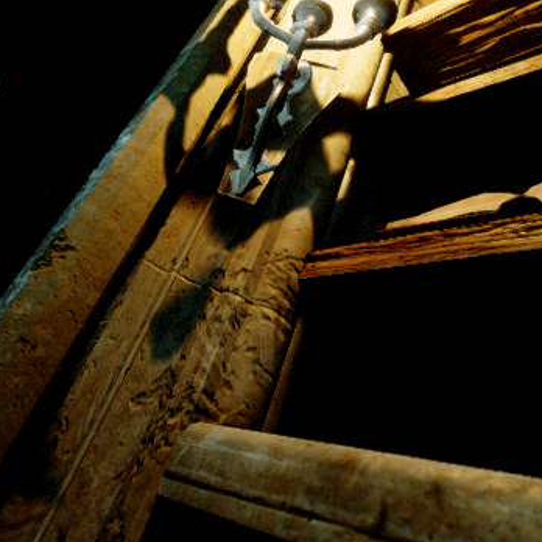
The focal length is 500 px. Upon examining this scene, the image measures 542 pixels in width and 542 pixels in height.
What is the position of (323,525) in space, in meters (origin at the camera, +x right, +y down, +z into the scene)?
(0.06, 0.33, 0.73)

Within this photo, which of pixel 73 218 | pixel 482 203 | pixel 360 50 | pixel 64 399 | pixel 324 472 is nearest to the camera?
pixel 324 472

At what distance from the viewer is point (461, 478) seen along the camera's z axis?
680mm

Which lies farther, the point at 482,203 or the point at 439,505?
the point at 482,203

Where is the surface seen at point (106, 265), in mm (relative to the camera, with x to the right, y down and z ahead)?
(-414, -15, 1200)

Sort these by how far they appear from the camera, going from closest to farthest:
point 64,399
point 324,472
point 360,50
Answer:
point 324,472, point 64,399, point 360,50

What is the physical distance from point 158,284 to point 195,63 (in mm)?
811

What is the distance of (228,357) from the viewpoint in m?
1.14

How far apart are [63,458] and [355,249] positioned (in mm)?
767

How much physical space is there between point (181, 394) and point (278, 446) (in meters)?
0.29

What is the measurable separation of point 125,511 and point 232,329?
0.42 meters

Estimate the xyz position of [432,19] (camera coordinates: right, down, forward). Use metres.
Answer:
(0.54, -0.87, 1.72)

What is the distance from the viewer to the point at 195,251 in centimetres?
125

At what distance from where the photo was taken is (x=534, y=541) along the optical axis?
600mm

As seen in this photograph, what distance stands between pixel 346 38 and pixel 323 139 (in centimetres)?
29

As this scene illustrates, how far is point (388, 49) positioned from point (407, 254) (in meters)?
1.08

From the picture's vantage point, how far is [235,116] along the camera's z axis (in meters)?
1.48

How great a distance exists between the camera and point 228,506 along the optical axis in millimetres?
833

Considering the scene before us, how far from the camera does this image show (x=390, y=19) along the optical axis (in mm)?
1483

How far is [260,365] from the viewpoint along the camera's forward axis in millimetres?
1133

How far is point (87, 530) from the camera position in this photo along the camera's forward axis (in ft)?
3.05

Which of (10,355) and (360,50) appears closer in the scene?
(10,355)

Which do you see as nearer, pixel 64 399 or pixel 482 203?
pixel 64 399
